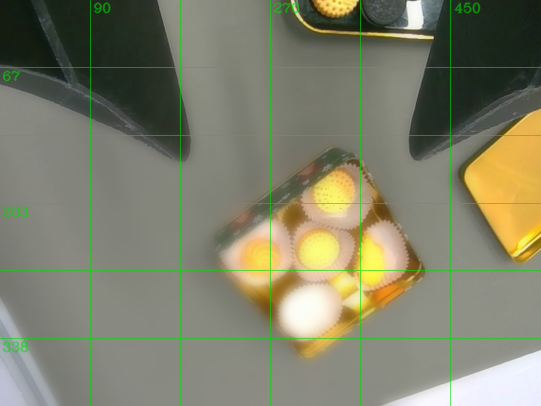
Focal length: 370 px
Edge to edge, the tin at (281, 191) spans 176 mm.
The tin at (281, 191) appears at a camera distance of 378 mm.
